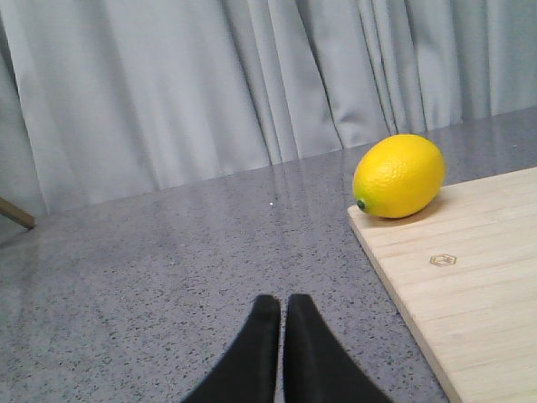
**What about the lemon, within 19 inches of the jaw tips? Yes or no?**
yes

